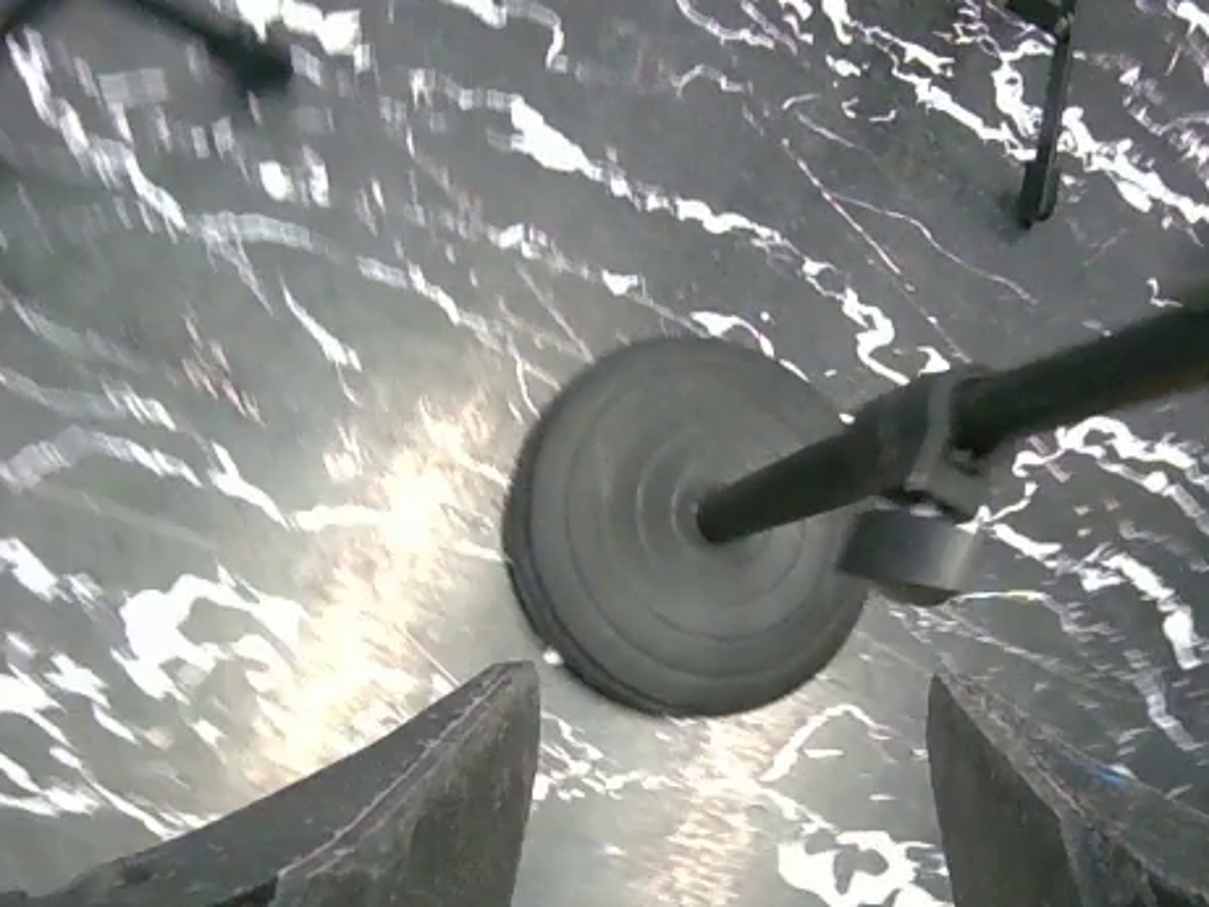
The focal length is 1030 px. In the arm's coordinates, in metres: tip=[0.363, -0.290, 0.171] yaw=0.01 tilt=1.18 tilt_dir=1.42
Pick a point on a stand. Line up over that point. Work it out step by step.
Stand: at (258, 61)
Spot straight below the gripper: (535, 769)
Error right in the image ≈ -0.095 m
Error up in the image ≈ 0.199 m
Image right, in the arm's axes = (cos(yaw), sin(yaw)) = (cos(0.01), sin(0.01)) = (1.000, 0.010)
Image up, in the arm's axes = (-sin(yaw), cos(yaw)) = (-0.010, 1.000)
Move = error right · image right + error up · image up = -0.095 · (1.000, 0.010) + 0.199 · (-0.010, 1.000) = (-0.097, 0.198) m
Target = tip + move = (0.363, -0.290) + (-0.097, 0.198) = (0.266, -0.092) m
Distance to move = √((-0.097)² + 0.198²) = 0.220 m
Lined up to begin with (within 0.02 m)? 0.220 ≥ 0.02, so no
